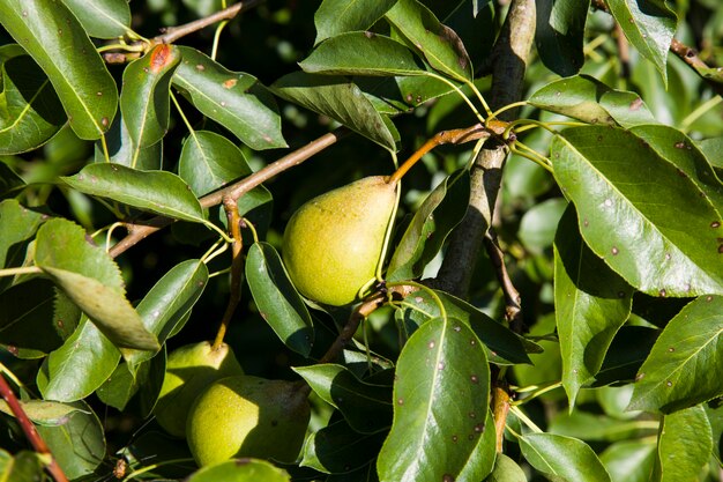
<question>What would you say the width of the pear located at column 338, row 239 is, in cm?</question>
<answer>4.1 centimetres</answer>
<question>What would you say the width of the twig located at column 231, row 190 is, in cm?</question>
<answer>0.6 centimetres</answer>
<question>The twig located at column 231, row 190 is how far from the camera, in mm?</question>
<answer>640 millimetres</answer>
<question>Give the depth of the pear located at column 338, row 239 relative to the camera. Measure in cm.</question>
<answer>59.3 centimetres</answer>
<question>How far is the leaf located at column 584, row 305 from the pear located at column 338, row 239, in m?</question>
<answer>0.108 metres</answer>
